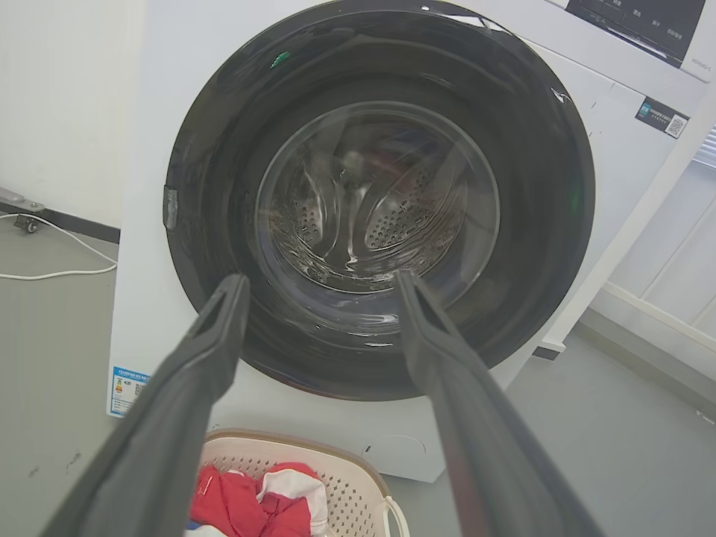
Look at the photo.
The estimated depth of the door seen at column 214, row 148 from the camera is 0.379 m.
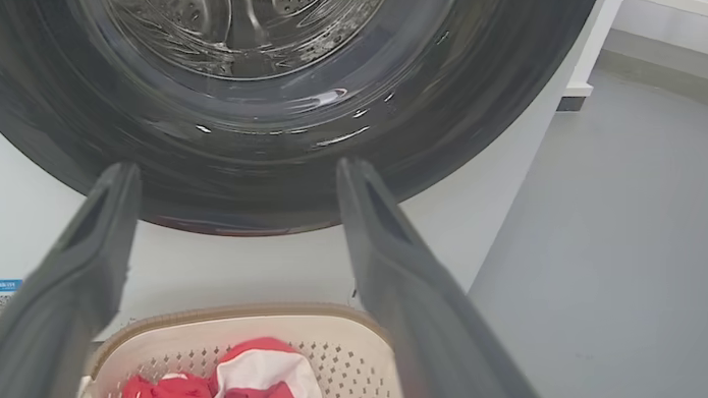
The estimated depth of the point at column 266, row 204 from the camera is 0.456 m.
